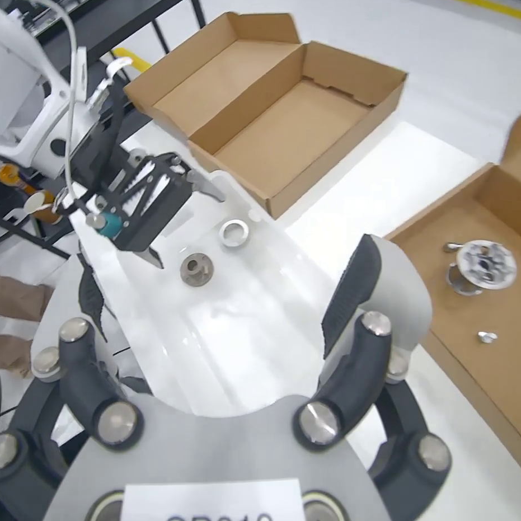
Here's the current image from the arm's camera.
The real-world width of the hub is close to 2.1in.
The hub appears at a camera distance of 16.2in.
